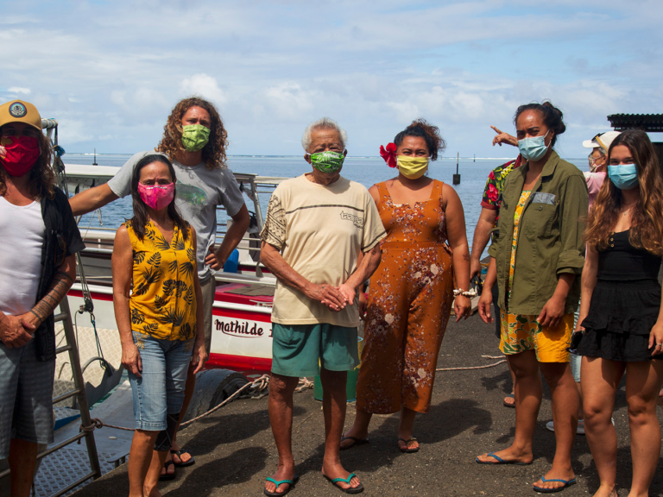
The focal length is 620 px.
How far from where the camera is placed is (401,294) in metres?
3.95

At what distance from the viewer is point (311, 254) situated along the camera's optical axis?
3.44 metres

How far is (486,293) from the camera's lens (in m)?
3.92

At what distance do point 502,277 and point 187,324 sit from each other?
187cm

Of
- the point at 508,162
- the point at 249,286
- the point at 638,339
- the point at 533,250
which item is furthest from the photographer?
the point at 249,286

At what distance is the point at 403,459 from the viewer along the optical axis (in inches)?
158

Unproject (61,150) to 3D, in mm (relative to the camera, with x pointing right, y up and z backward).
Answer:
(-1488, 540, -3352)

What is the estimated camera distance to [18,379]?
283 centimetres

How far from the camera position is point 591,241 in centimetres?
319

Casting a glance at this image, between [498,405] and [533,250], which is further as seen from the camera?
[498,405]

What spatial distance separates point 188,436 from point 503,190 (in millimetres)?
2792

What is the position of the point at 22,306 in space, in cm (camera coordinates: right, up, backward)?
(-142, -27, -280)

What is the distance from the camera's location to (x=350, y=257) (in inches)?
137

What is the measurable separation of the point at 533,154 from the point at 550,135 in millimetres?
149

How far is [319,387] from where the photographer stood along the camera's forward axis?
15.9ft

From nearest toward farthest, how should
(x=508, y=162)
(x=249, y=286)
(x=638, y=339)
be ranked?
(x=638, y=339)
(x=508, y=162)
(x=249, y=286)

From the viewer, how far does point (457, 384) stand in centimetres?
575

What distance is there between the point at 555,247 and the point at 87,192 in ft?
9.14

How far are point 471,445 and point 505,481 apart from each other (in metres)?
0.60

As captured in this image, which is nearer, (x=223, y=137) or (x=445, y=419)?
(x=223, y=137)

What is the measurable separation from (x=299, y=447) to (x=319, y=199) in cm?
179

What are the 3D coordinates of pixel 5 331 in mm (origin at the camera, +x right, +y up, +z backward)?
(-1435, -367, -2668)

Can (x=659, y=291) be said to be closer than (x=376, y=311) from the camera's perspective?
Yes
